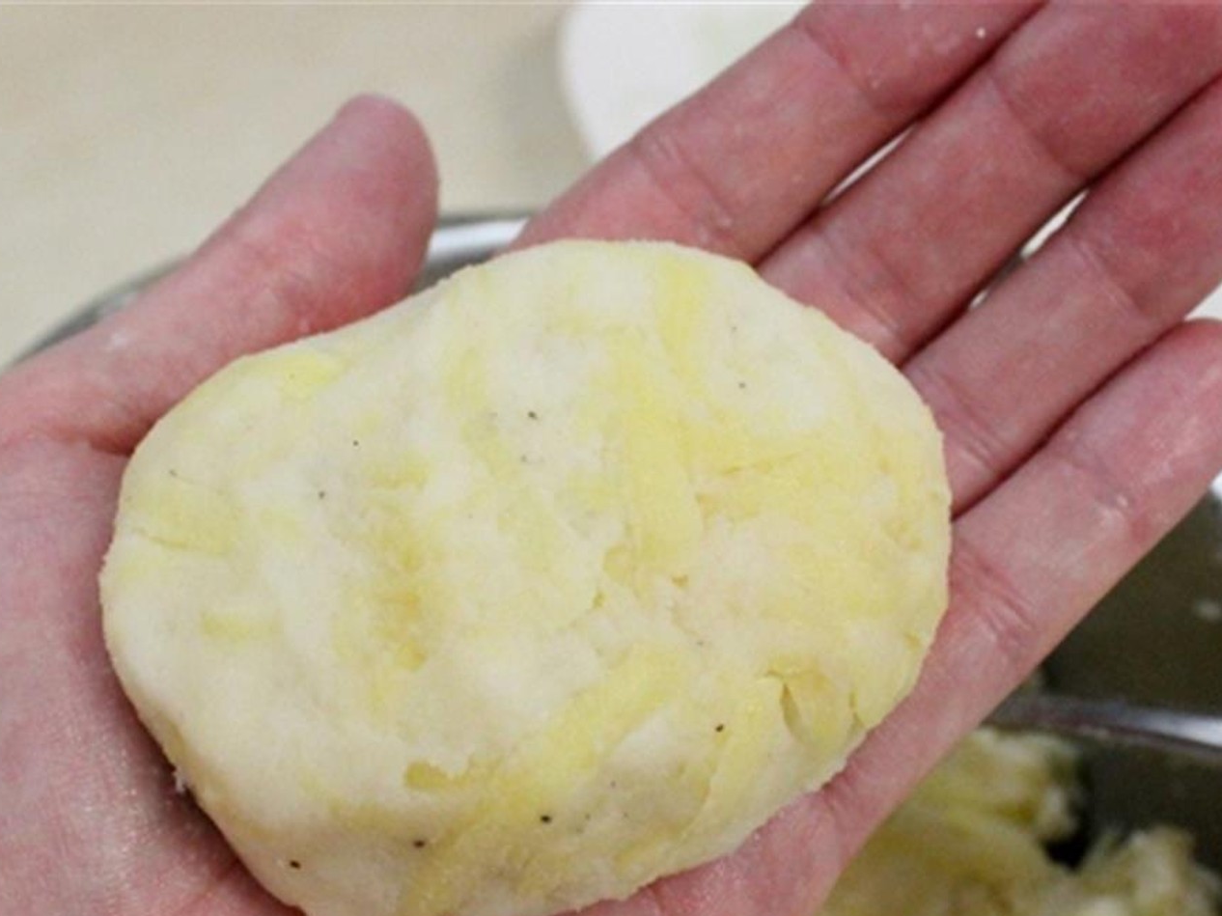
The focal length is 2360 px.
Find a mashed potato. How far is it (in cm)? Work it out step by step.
Pixel: (523, 582)
Endpoints: (136, 698), (938, 459)
Span in the image = sqrt((938 - 136)**2 + (698 - 459)**2) = 837 px
Actual span ~ 8.4 cm
Distance = focal length * actual span / span in the image = 2360 * 8.4 / 837 = 23.7 cm
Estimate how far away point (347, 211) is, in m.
0.29
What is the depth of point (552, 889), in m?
0.24
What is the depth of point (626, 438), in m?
0.23
